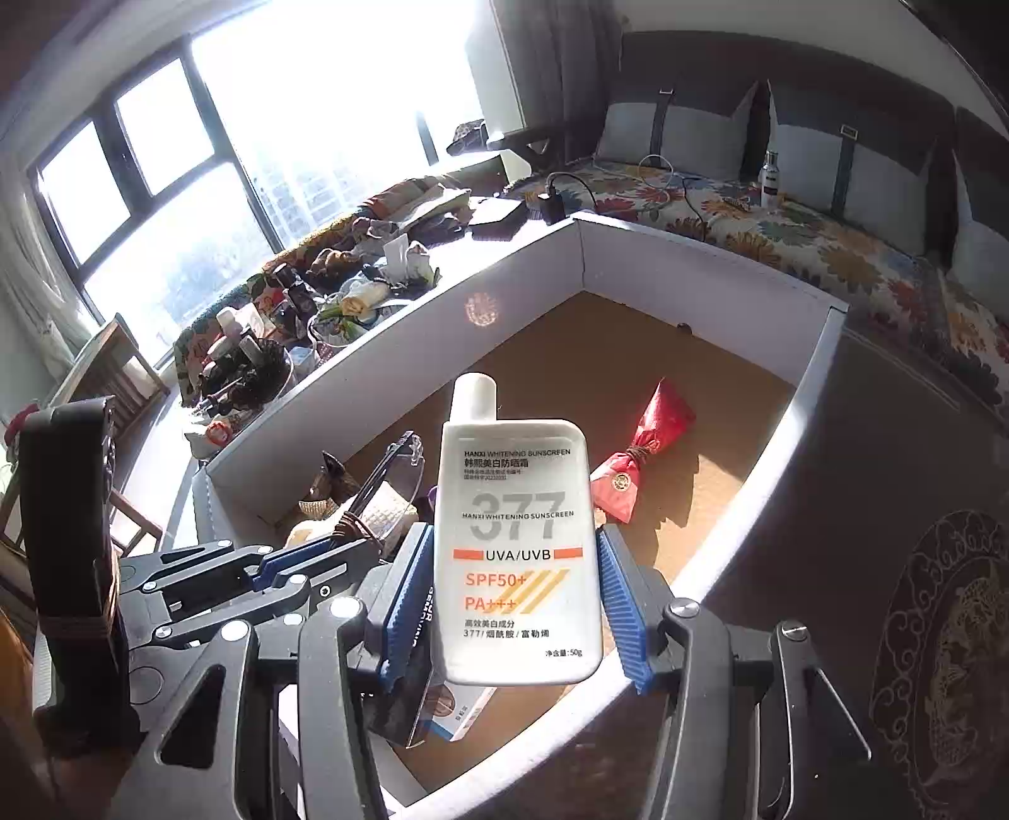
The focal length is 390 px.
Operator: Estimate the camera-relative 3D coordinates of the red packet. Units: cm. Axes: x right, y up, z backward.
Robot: (11.7, 1.2, -27.5)
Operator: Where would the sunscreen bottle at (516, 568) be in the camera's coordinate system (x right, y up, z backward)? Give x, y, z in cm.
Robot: (0.2, -3.7, -10.2)
